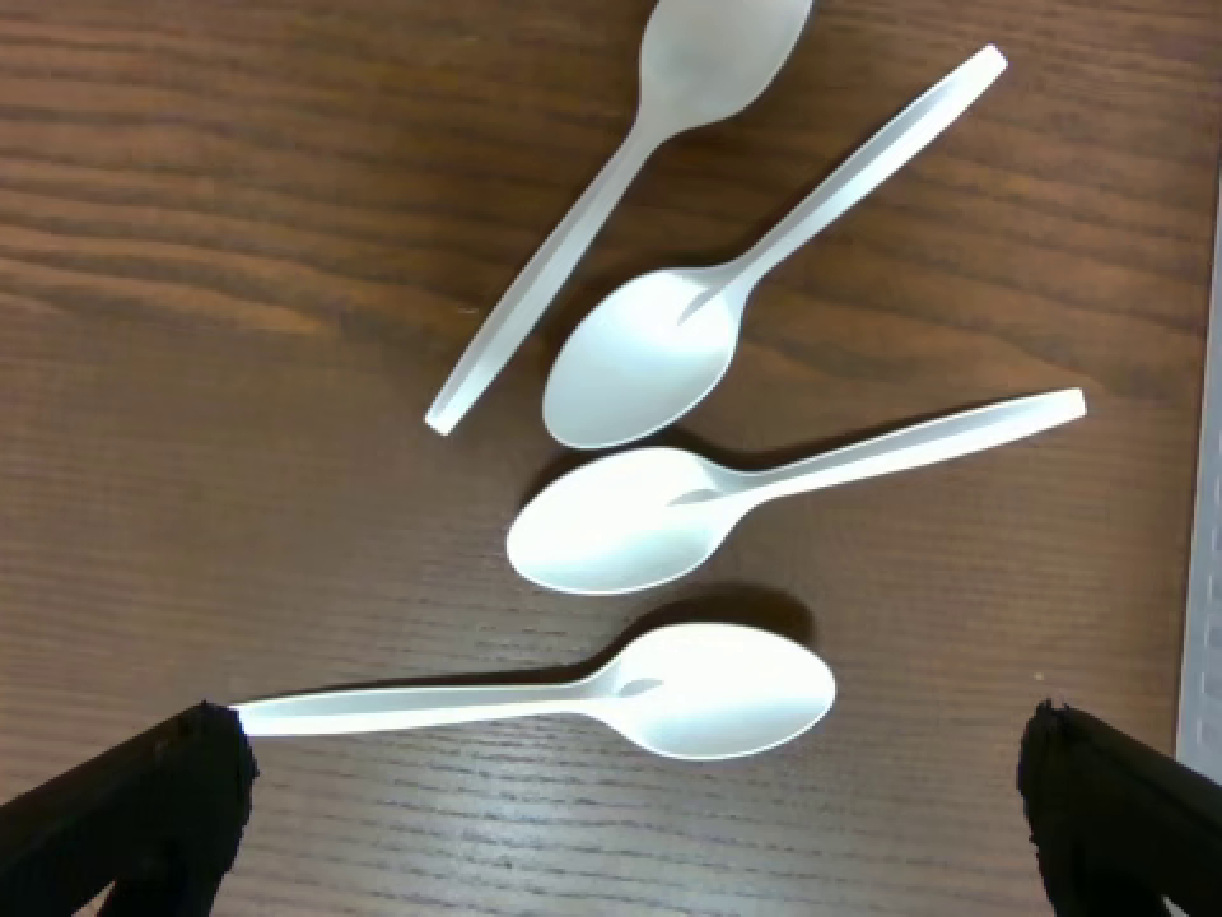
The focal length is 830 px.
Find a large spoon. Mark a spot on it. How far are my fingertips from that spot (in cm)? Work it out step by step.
Where the fingertips would meet: pixel (619, 753), depth ≈ 9.5 cm
Large spoon: pixel (709, 691), depth ≈ 22.4 cm
Ahead = object depth - fingertip depth = 22.4 - 9.5 = 12.9 cm
Right of the fingertips ≈ 2.3 cm
Down from the fingertips ≈ 2.9 cm
Total distance = √(ahead² + right² + down²) = √(12.9² + 2.3² + 2.9²) = 13.4 cm
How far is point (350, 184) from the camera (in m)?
0.230
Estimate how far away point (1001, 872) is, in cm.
23.9
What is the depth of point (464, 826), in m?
0.233
